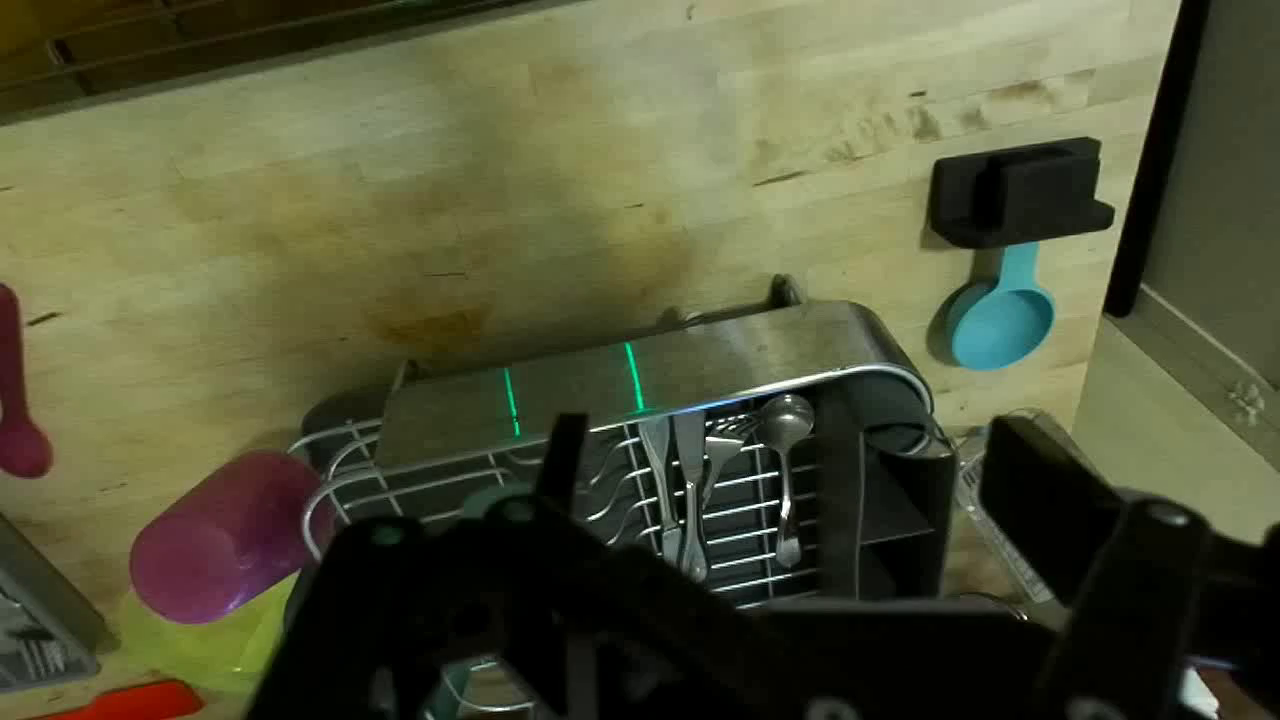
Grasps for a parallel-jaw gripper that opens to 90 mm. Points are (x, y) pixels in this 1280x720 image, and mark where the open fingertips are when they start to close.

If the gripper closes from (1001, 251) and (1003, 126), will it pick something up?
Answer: Yes

